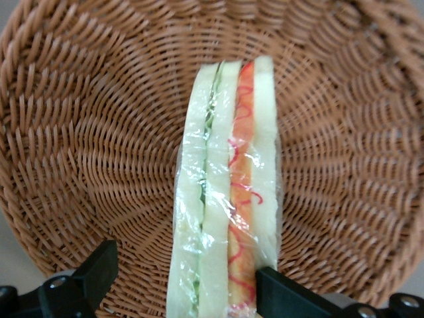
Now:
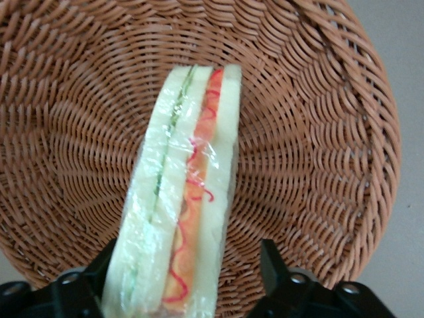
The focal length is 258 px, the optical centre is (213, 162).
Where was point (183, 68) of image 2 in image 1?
[210, 66]
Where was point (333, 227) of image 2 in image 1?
[384, 212]
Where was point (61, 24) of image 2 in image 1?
[81, 39]
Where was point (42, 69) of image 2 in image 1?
[65, 87]
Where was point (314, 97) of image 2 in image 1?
[349, 80]
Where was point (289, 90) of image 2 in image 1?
[320, 76]
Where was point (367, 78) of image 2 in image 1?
[412, 49]
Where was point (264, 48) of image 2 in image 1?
[290, 35]
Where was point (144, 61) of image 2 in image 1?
[166, 66]
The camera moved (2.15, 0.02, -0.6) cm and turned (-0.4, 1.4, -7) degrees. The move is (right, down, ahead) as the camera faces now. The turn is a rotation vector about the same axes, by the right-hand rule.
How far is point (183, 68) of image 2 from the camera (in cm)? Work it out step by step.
Match in image 1: (210, 66)
Lens distortion: small
With the camera's turn undone = (210, 66) rotated by (0.4, -1.4, 7) degrees = (216, 64)
Disparity in x = 216 - 183 = 33 px
Pixels from centre = 216 - 213 = 3 px
Depth = (focal length * move right - pixels from centre * move ahead) / disparity = (258 * 2.15 - 3 * (-0.6)) / 33 = (554.7 - (-1.8)) / 33 = 556.5 / 33 = 16.9 cm
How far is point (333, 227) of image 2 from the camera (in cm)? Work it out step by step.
Match in image 1: (384, 212)
Lens distortion: small
With the camera's turn undone = (384, 212) rotated by (0.4, -1.4, 7) degrees = (368, 229)
Disparity in x = 368 - 333 = 35 px
Pixels from centre = 368 - 213 = 155 px
Depth = (focal length * move right - pixels from centre * move ahead) / disparity = (258 * 2.15 - 155 * (-0.6)) / 35 = (554.7 - (-93)) / 35 = 647.7 / 35 = 18.5 cm
